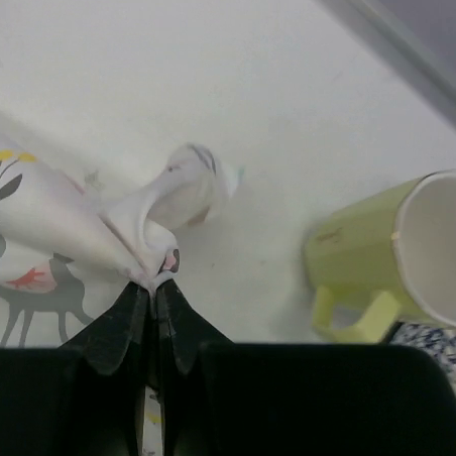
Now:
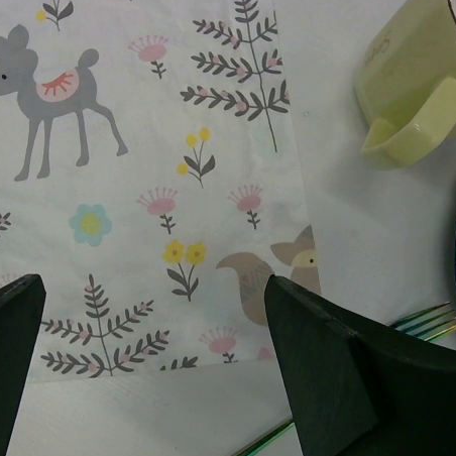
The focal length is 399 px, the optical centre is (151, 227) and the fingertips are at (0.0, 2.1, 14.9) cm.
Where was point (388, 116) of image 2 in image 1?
[332, 290]
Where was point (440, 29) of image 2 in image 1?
[383, 255]
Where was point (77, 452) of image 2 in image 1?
out of view
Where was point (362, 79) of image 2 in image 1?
[313, 251]
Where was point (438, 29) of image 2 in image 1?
[382, 254]
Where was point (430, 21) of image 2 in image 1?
[374, 247]
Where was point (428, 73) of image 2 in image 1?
[370, 280]
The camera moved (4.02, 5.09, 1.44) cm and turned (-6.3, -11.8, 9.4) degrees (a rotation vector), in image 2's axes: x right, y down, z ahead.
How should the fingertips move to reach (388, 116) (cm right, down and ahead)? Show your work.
Match in image 1: (332, 290)
Lens distortion: small
Without the rotation = (332, 290) rotated by (6.3, 11.8, -9.4) degrees = (446, 210)
Shift in y = 210 - 116 = 94 px
Pixels from centre = 210 - 227 = -17 px
Depth = (focal length * move down - pixels from centre * move ahead) / shift = (399 * 5.09 - (-17) * 1.44) / 94 = (2030.91 - (-24.48)) / 94 = 2055.39 / 94 = 21.9 cm
Right of the camera ~ 13.2 cm
Down from the camera ~ -6.1 cm
From the fingertips = (right, down, depth) - fingertips = (13.2, -6.1, 21.9) - (0.0, 2.1, 14.9) = (13.2, -8.2, 7.0) cm
Is that point where the fingertips would close? no
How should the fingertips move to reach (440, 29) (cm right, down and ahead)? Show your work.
Match in image 1: (383, 255)
Lens distortion: small
Without the rotation = (383, 255) rotated by (6.3, 11.8, -9.4) degrees = (509, 160)
Shift in y = 160 - 29 = 131 px
Pixels from centre = 160 - 227 = -67 px
Depth = (focal length * move down - pixels from centre * move ahead) / shift = (399 * 5.09 - (-67) * 1.44) / 131 = (2030.91 - (-96.48)) / 131 = 2127.39 / 131 = 16.2 cm
Right of the camera ~ 11.9 cm
Down from the camera ~ -8.1 cm
From the fingertips = (right, down, depth) - fingertips = (11.9, -8.1, 16.2) - (0.0, 2.1, 14.9) = (11.9, -10.2, 1.3) cm
Is that point where the fingertips would close? no
